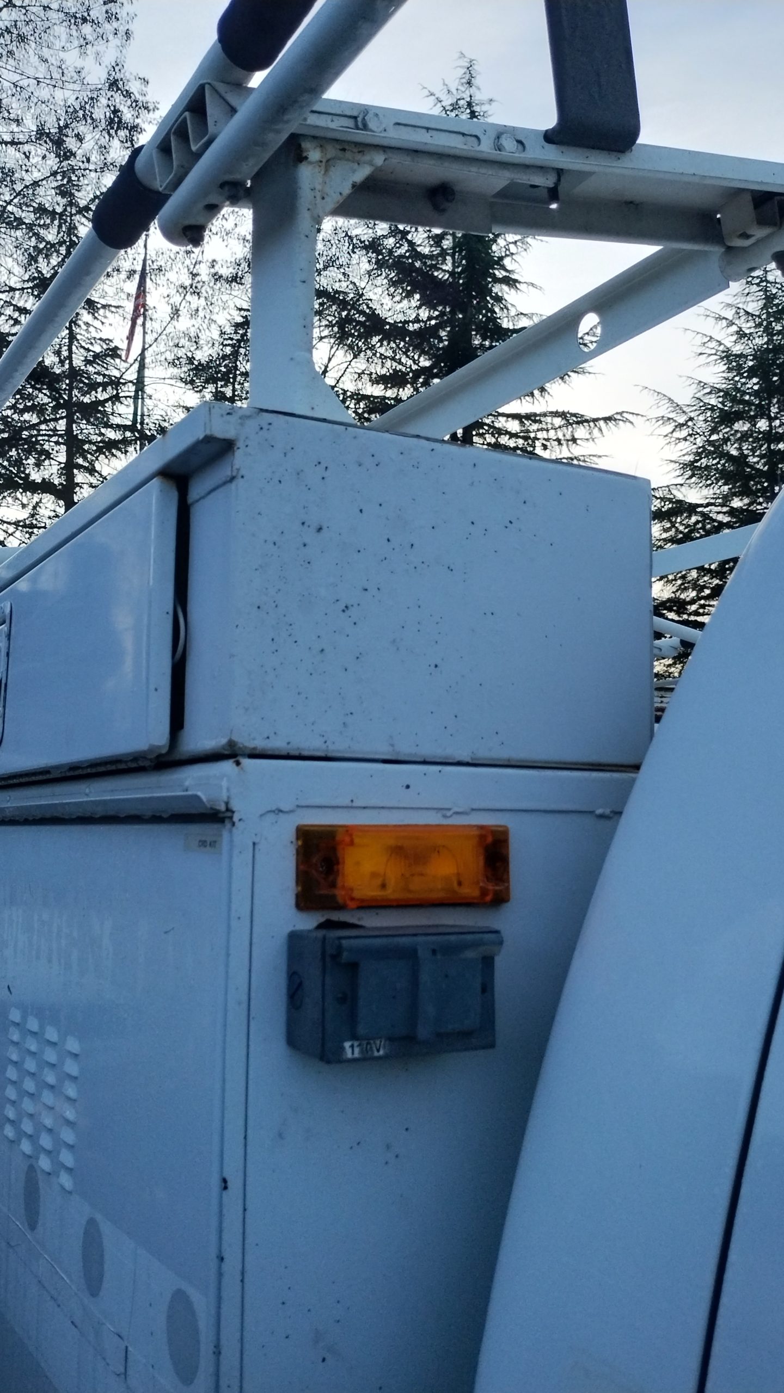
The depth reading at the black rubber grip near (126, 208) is 1.59 meters.
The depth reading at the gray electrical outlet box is 1.16 meters.
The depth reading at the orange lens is 1.20 meters.
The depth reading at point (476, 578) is 1.27 meters.
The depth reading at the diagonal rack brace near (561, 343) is 1.74 meters.
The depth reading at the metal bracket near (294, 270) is 1.40 meters.
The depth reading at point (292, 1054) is 1.17 meters.
